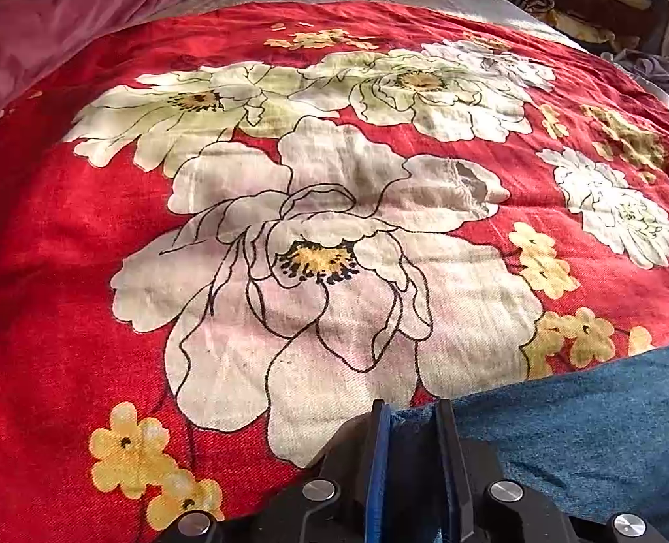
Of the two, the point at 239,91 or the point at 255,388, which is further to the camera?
the point at 239,91

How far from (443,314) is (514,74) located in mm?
304

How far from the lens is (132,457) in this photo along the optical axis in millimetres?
99

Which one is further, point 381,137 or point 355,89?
point 355,89

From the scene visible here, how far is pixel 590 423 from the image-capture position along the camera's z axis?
0.337 feet

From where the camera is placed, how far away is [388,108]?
230mm

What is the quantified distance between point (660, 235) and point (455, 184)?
147 millimetres

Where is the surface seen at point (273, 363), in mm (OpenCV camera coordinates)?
(-19, 28, 122)

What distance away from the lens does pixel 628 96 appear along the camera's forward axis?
0.38 m

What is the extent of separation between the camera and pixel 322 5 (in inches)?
17.97

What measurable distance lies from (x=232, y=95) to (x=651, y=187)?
301 mm

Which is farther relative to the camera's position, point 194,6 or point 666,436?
point 194,6

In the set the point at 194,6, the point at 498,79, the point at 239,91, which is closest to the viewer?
the point at 239,91

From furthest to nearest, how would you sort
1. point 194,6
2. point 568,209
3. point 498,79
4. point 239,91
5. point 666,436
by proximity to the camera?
point 194,6 > point 498,79 > point 239,91 > point 568,209 > point 666,436

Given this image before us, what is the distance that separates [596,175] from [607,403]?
17.7 centimetres

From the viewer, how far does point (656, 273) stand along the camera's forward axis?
17.0 cm

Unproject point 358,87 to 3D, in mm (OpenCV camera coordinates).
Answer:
(12, -124, 250)

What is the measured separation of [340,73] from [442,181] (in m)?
0.14

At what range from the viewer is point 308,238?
155mm

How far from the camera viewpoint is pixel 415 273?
0.15 meters

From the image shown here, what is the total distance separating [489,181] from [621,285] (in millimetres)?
84

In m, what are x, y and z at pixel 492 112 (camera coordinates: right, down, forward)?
(0.103, -0.113, 0.247)

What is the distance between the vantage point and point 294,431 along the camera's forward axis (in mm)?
109
